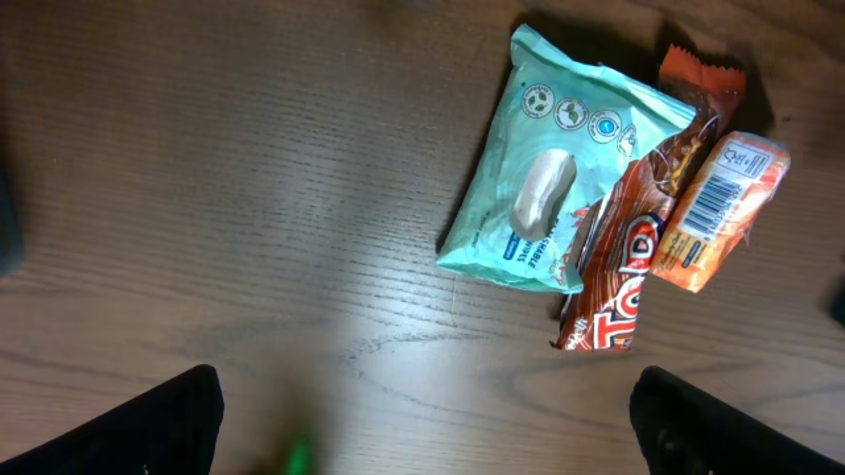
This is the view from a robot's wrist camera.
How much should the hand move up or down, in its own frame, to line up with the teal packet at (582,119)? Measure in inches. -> It's 1.5 inches up.
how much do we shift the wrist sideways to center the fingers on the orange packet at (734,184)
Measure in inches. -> Should be 5.8 inches to the right.
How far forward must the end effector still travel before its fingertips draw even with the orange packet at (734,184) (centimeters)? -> The orange packet at (734,184): 12.1 centimeters.
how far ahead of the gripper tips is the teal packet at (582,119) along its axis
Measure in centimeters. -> It's 11.2 centimeters.
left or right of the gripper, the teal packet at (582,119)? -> I'd say right.
